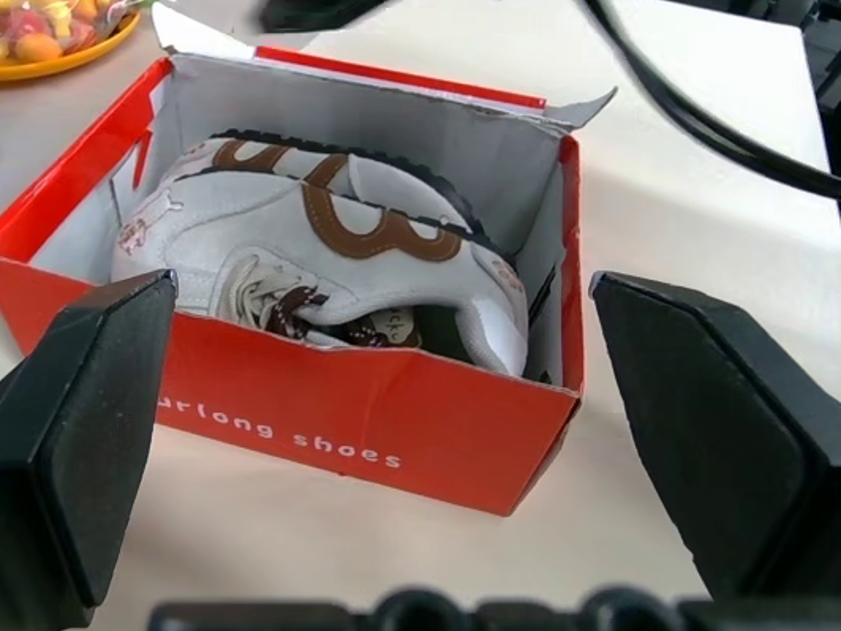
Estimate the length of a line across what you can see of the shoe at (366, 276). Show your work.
Real size ≈ 14.8 cm
Edges: (133, 218), (527, 316)
Size in pixels = √((527 − 133)² + (316 − 218)²) = 406 px
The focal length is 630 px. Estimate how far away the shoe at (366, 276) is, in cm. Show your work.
Depth = focal length × real size / size in pixels = 630 × 14.8 / 406 = 23.0 cm
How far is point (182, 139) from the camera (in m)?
0.320
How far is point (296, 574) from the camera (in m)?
0.214
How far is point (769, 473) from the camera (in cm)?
6.4
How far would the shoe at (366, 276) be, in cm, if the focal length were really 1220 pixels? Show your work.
Depth = focal length × real size / size in pixels = 1220 × 14.8 / 406 = 44.5 cm
